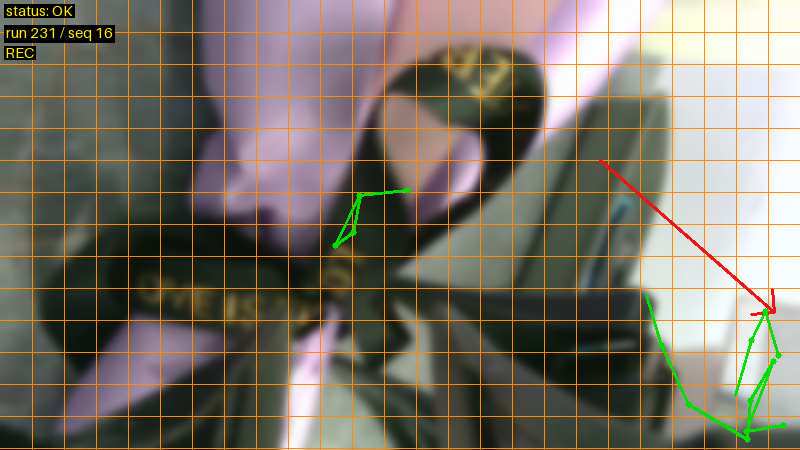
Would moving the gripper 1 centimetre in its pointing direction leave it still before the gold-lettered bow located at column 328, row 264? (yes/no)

Yes.

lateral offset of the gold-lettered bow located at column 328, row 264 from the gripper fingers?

0.9 centimetres to the left.

